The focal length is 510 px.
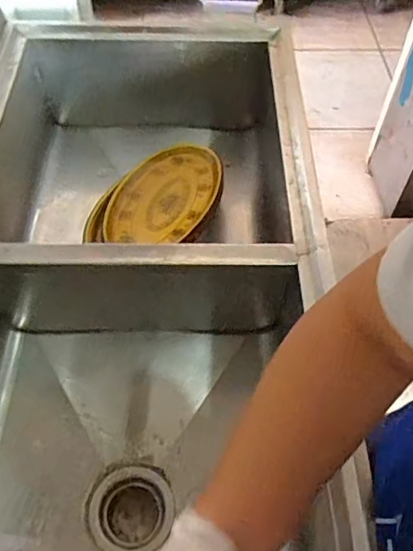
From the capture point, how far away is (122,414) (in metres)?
0.735

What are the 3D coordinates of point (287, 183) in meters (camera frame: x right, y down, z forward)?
(0.113, -0.130, 0.713)

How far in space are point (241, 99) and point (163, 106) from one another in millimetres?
156

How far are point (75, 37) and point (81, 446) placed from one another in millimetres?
680

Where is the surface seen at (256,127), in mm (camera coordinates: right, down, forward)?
(101, -302, 1032)

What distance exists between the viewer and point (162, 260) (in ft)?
2.029

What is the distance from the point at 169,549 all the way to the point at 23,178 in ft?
2.453

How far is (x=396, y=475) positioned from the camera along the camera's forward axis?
43.6 cm

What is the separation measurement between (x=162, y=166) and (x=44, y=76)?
0.279m

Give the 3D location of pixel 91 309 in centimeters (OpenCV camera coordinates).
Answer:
(-17.7, 5.1, 78.3)

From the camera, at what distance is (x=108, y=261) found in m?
0.615

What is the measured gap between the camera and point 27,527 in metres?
0.641

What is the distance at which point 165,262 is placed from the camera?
619 millimetres

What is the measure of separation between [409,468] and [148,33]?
799 millimetres

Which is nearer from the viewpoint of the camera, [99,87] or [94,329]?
[94,329]

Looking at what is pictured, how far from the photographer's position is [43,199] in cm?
92.4

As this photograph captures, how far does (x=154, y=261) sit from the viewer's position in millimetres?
617

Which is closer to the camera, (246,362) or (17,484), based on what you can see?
(17,484)

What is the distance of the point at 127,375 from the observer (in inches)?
30.16

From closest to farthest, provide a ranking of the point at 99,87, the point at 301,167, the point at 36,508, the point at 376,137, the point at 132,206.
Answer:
the point at 36,508, the point at 301,167, the point at 132,206, the point at 99,87, the point at 376,137

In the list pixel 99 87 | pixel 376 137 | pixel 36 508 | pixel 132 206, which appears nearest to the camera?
pixel 36 508

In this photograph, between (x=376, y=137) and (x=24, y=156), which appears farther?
(x=376, y=137)

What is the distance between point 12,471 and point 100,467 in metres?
0.113
